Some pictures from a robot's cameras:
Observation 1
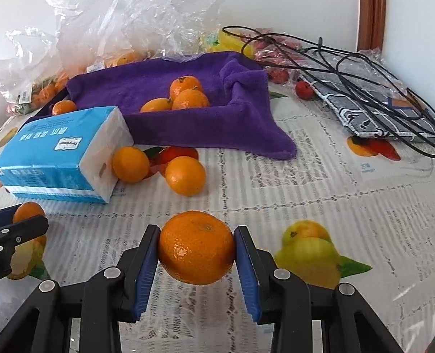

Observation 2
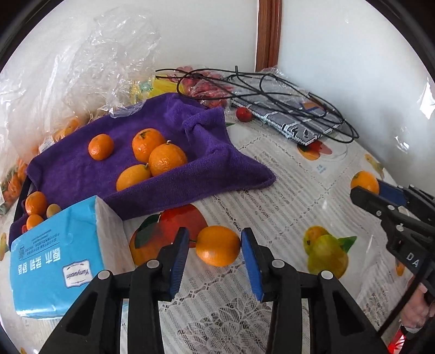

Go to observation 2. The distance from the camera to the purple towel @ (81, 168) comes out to 200 mm.
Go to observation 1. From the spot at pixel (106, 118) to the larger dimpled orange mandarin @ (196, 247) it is 150 mm.
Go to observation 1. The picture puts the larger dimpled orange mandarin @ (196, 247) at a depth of 95 mm.
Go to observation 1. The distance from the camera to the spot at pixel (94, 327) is 46 mm.
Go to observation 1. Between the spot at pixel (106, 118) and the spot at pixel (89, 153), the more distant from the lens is the spot at pixel (106, 118).
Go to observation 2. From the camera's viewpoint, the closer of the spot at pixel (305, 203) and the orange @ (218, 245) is the orange @ (218, 245).
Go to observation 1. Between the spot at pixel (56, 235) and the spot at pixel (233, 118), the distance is 201 mm.
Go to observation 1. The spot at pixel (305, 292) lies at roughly 67 mm from the camera.
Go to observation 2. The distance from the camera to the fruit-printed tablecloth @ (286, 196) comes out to 178 mm.
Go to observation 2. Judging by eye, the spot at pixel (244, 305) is 106 mm from the camera.
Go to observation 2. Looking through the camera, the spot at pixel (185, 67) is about 355 mm away.
